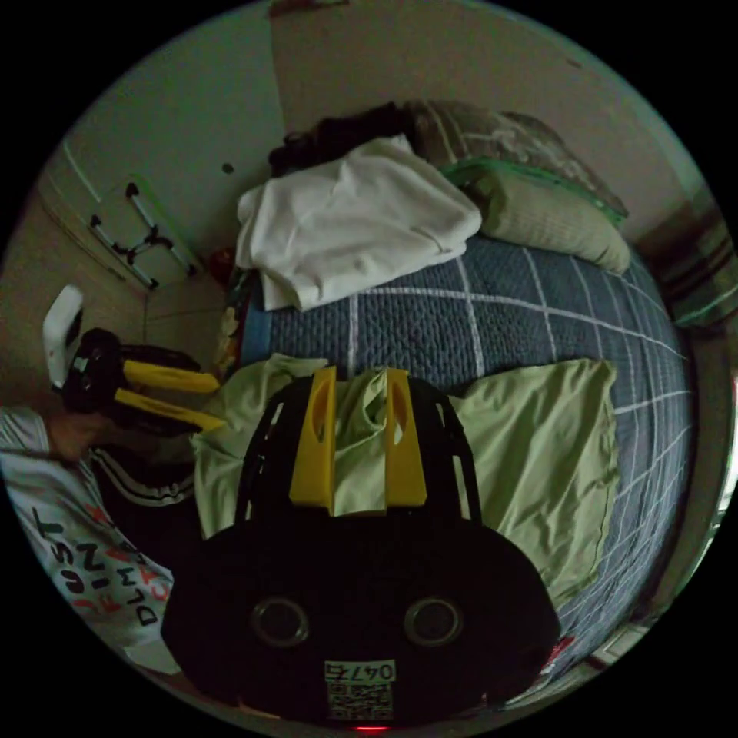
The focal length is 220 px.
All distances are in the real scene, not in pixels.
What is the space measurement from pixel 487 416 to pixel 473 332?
14.4 cm

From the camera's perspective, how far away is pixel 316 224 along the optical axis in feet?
1.029

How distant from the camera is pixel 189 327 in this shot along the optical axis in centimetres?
99.6

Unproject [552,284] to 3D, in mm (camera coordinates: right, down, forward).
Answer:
(452, -225, 397)

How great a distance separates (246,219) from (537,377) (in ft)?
2.074

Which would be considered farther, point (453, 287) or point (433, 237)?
point (453, 287)

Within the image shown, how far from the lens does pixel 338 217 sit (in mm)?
316

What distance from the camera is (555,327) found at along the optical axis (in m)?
0.372

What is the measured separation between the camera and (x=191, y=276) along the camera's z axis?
41.43 inches

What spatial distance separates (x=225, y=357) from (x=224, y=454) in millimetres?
164

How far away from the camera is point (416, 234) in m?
0.310

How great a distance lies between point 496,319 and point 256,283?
0.442 m

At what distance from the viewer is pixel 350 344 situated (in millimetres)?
326

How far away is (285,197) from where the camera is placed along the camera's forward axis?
0.305 m

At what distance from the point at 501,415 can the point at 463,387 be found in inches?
3.27

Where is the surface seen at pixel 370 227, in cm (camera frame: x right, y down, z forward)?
(0.0, -24.9, 31.7)

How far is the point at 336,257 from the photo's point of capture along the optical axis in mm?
314

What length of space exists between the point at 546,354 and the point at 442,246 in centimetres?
29.9

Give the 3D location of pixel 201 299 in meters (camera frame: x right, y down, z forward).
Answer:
(-1.028, -0.457, 1.031)
